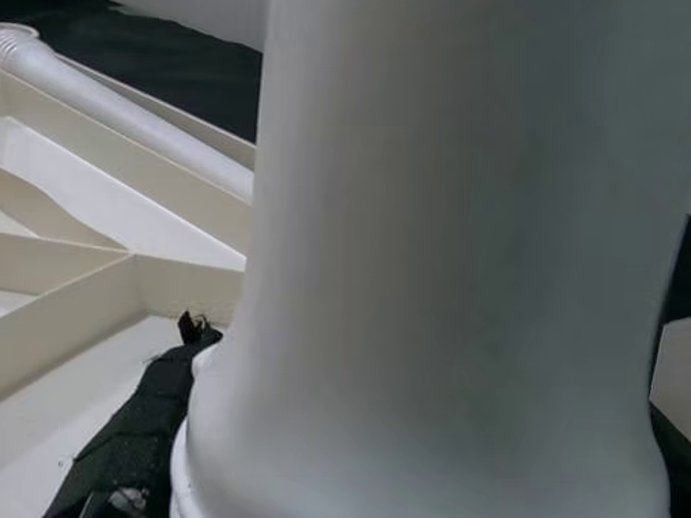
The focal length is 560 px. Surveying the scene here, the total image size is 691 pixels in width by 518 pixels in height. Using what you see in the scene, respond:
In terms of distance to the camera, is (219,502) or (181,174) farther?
(181,174)

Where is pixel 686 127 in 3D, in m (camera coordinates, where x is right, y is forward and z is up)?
(0.030, 0.050, 0.012)

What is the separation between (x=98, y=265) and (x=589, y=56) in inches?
9.27

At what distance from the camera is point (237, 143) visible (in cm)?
32.9

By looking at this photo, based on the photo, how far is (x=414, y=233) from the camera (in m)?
0.049

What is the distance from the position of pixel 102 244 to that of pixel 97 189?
0.227 ft

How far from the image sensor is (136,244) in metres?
0.275

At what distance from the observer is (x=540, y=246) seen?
0.162 feet

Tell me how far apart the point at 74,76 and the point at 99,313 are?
0.691ft

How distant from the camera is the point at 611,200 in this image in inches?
1.95

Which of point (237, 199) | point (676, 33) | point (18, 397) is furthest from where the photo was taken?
point (237, 199)

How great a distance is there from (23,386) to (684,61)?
223 millimetres

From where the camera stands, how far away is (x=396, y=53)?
0.045 m

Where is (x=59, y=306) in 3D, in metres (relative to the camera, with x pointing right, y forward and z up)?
(-0.114, 0.215, -0.019)

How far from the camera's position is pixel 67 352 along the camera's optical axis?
21.5 centimetres

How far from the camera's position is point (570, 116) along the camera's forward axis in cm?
4.6

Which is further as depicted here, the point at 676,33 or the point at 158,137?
the point at 158,137

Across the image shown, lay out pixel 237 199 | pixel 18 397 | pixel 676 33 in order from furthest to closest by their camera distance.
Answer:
pixel 237 199, pixel 18 397, pixel 676 33

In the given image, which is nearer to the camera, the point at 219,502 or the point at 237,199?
the point at 219,502

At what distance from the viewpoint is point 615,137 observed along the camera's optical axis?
0.047 metres

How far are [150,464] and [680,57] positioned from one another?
0.066 meters

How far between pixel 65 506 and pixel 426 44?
0.059m

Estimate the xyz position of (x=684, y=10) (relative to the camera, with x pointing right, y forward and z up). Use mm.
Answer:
(27, 45, 20)
